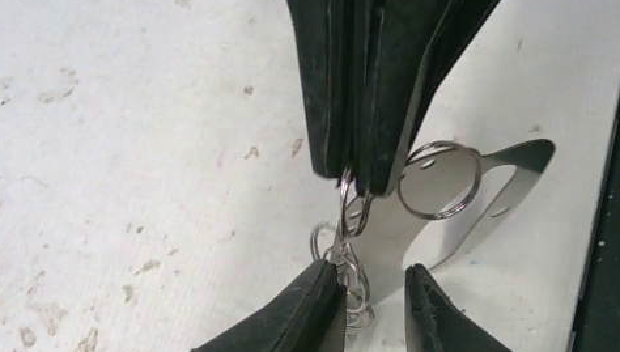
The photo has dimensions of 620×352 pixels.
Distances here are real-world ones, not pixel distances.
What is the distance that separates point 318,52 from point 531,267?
0.196 metres

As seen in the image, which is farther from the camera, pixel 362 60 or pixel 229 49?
pixel 229 49

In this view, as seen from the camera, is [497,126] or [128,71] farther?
[128,71]

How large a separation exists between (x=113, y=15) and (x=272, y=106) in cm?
11.8

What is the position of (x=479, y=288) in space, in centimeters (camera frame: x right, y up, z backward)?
(8.2, -5.4, -26.3)

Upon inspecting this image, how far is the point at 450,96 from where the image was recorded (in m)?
0.298

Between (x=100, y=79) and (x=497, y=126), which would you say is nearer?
(x=497, y=126)

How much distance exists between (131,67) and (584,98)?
252 mm

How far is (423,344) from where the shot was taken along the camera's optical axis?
0.285ft

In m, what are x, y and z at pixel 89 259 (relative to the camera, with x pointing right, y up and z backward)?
(-0.113, -0.044, -0.310)

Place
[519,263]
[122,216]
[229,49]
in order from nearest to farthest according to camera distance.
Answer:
[519,263] < [122,216] < [229,49]

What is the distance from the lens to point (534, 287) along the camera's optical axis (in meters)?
0.258

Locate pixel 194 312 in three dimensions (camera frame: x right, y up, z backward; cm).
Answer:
(-5.6, -6.8, -28.9)

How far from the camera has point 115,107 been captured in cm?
33.7

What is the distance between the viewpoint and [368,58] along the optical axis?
10.7cm

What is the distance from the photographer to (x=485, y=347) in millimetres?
84

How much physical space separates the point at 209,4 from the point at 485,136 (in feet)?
0.586

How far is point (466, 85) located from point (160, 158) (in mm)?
170

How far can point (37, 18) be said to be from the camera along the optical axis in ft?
1.209

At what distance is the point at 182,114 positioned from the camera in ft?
1.071

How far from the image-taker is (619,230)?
0.257 meters

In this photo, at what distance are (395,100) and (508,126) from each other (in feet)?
0.648

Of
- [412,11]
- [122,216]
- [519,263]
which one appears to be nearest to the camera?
[412,11]
